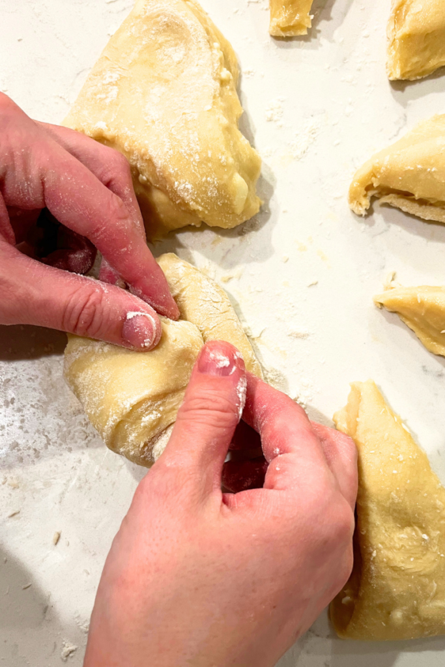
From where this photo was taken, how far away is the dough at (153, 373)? The depth of the dough at (153, 373) is 23.8 centimeters.
